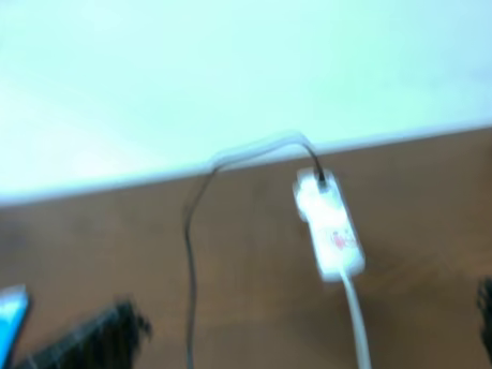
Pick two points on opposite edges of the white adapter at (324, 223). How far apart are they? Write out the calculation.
Physical size ≈ 7.0 cm
Opposite edges: (309, 229), (349, 215)
Size in the image = √((349 − 309)² + (229 − 215)²) = 42 px
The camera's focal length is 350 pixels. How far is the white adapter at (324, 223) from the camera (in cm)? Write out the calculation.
Distance = focal length × physical size / size in the image = 350 × 7.0 / 42 = 58.3 cm
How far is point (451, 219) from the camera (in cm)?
56.8
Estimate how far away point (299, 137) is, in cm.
70.8
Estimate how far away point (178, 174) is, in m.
0.702
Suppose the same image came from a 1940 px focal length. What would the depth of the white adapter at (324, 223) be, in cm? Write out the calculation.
Distance = focal length × physical size / size in the image = 1940 × 7.0 / 42 = 323.3 cm
